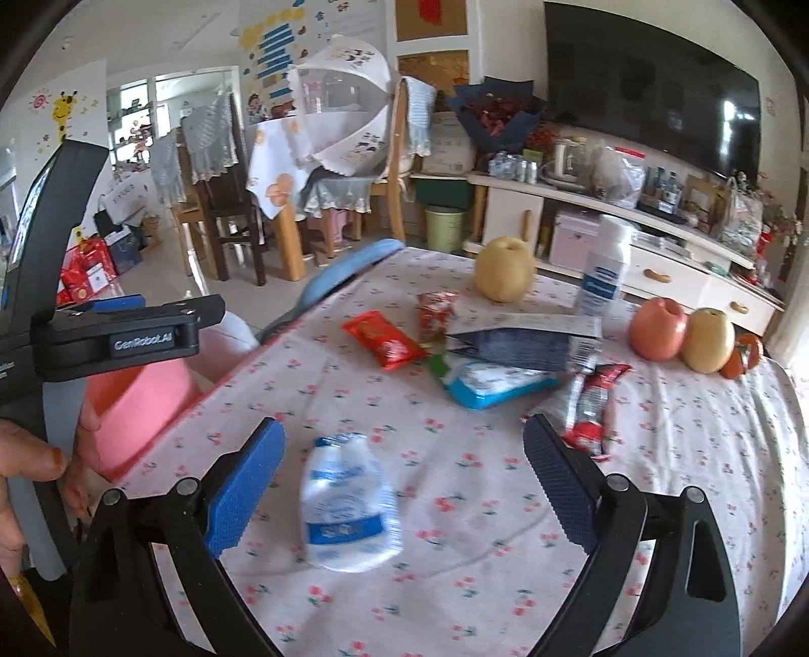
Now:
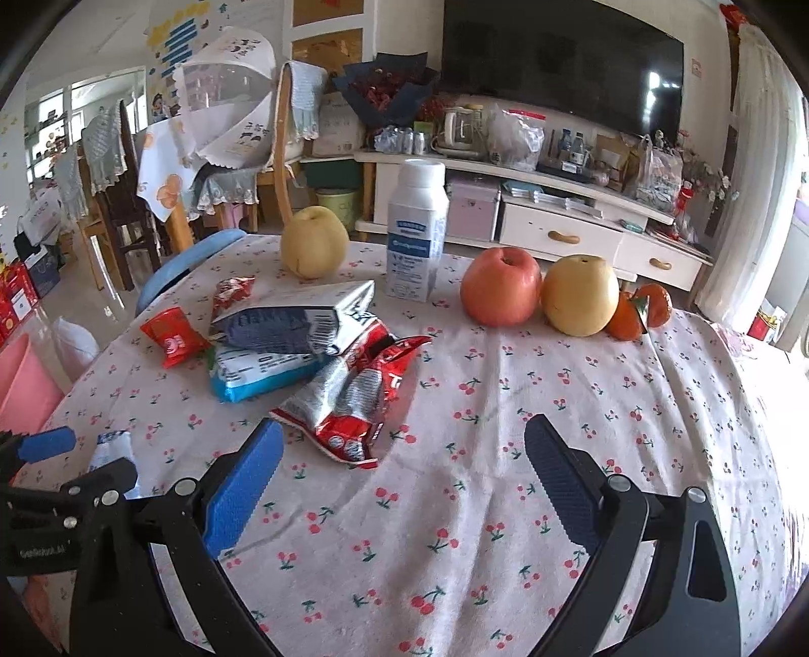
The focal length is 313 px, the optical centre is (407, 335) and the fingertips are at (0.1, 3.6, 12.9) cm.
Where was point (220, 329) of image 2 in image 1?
[468, 342]
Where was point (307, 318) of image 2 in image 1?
[570, 343]
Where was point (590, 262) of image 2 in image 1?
[718, 315]
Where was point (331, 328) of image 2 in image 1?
[589, 353]
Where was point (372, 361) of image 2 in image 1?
[599, 381]
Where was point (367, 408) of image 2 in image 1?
[597, 417]
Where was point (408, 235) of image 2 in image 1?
[602, 280]
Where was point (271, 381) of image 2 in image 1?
[514, 392]
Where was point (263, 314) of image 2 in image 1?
[523, 334]
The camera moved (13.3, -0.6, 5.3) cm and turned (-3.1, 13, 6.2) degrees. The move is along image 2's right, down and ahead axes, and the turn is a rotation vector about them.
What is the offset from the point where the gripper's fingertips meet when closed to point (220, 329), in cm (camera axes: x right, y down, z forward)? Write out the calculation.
Match in image 1: (468, 342)
Lens distortion: too large to triangulate
Estimated depth ≈ 20.7 cm
Right of the camera ≈ -14.2 cm
Down from the camera ≈ -0.4 cm
Offset = (right, down, depth) - fingertips = (-14.2, -0.4, 20.7) - (0.1, 3.6, 12.9) = (-14.3, -4.0, 7.8) cm
Would closing now pinch that exact spot? no
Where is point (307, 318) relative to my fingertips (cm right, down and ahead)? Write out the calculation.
Match in image 1: (570, 343)
Lens distortion: too large to triangulate
Estimated depth ≈ 18.2 cm
Right of the camera ≈ -6.0 cm
Down from the camera ≈ -1.0 cm
Offset = (right, down, depth) - fingertips = (-6.0, -1.0, 18.2) - (0.1, 3.6, 12.9) = (-6.1, -4.6, 5.3) cm
Would closing now pinch that exact spot? no
